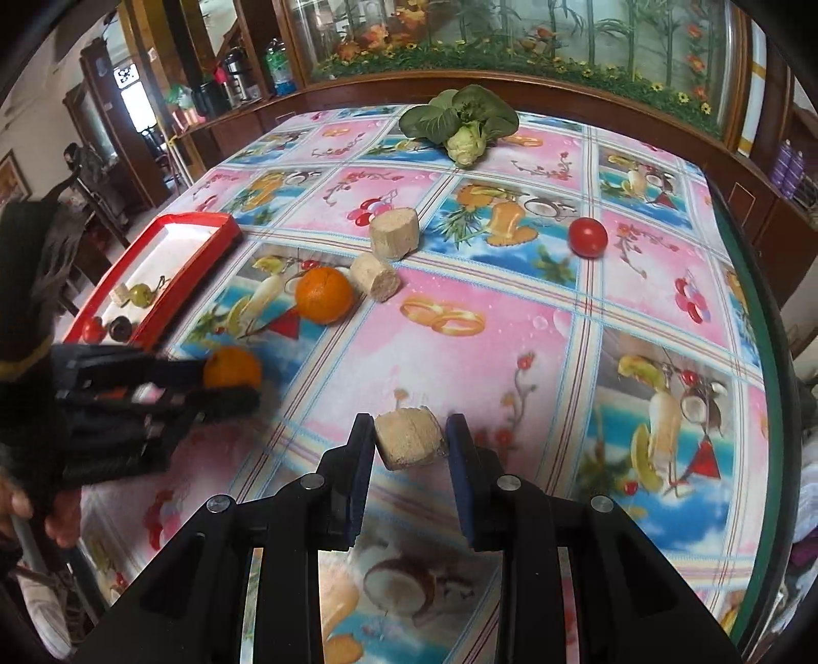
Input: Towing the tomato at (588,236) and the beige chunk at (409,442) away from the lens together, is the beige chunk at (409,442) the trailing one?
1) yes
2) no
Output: 1
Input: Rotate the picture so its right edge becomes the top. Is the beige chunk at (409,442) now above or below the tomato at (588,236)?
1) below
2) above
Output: 1
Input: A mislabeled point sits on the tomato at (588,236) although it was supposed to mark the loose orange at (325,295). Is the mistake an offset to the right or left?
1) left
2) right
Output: 2
